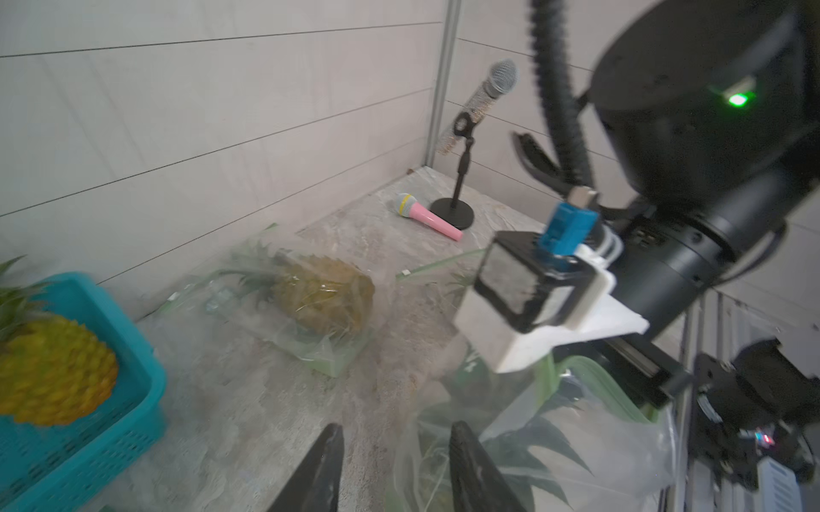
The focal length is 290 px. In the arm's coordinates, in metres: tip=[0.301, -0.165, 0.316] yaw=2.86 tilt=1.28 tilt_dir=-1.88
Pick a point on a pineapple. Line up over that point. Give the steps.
Pineapple: pixel (64, 367)
Going straight down, the gripper lands: below the picture
Gap right in the picture ≈ -0.351 m
Gap up in the picture ≈ 0.123 m
Picture right, in the arm's axes = (cos(yaw), sin(yaw)) = (cos(2.86), sin(2.86)) = (-0.961, 0.278)
Picture up, in the arm's axes = (-sin(yaw), cos(yaw)) = (-0.278, -0.961)
Move = gap right × picture right + gap up × picture up = -0.351 × (-0.961, 0.278) + 0.123 × (-0.278, -0.961) = (0.303, -0.216) m
Target = tip + move = (0.301, -0.165) + (0.303, -0.216) = (0.604, -0.381) m
Distance to move = √(0.303² + (-0.216)²) = 0.372 m
Lined up already (within 0.02 m)? 0.372 ≥ 0.02, so no
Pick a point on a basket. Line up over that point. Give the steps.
Basket: pixel (81, 461)
Going straight down, the gripper lands: below the picture
Gap right in the picture ≈ -0.257 m
Gap up in the picture ≈ 0.036 m
Picture right, in the arm's axes = (cos(yaw), sin(yaw)) = (cos(2.86), sin(2.86)) = (-0.961, 0.278)
Picture up, in the arm's axes = (-sin(yaw), cos(yaw)) = (-0.278, -0.961)
Move = gap right × picture right + gap up × picture up = -0.257 × (-0.961, 0.278) + 0.036 × (-0.278, -0.961) = (0.237, -0.106) m
Target = tip + move = (0.301, -0.165) + (0.237, -0.106) = (0.538, -0.271) m
Distance to move = √(0.237² + (-0.106)²) = 0.260 m
Lined up already (within 0.02 m)? 0.260 ≥ 0.02, so no
